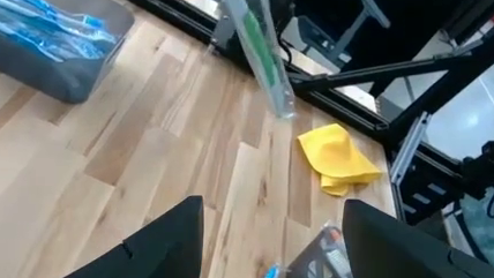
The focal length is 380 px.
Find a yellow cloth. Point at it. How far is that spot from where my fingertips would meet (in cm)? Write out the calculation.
Where the fingertips would meet: at (275, 222), depth ≈ 11.0 cm
Yellow cloth: at (343, 165), depth ≈ 63.4 cm
Forward = object depth - fingertip depth = 63.4 - 11.0 = 52.4 cm
Right of the fingertips ≈ 16.3 cm
Down from the fingertips ≈ -0.4 cm
Distance = √(forward² + right² + down²) = √(52.4² + 16.3² + (-0.4)²) = 54.9 cm
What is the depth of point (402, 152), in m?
0.738
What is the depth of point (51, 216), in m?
0.368
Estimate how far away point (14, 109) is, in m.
0.420
